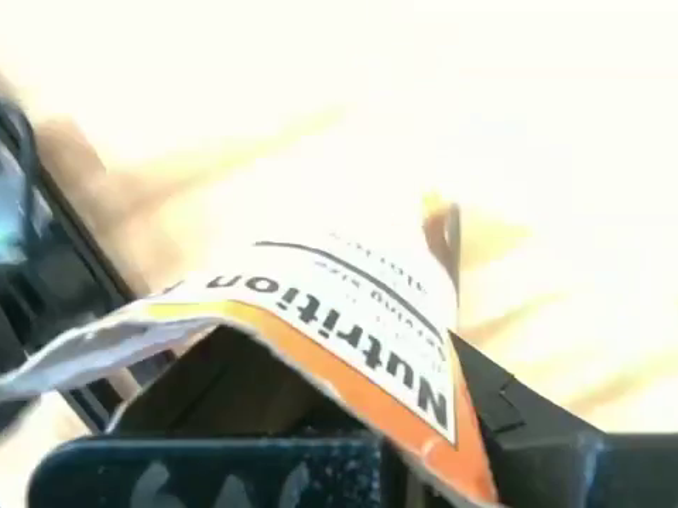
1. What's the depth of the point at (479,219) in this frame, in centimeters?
32.5
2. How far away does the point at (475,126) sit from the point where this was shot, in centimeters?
30.5
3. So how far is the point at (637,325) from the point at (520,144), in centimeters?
18.3
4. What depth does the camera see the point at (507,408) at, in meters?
0.063
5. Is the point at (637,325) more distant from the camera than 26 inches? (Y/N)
N
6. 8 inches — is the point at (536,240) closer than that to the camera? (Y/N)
N
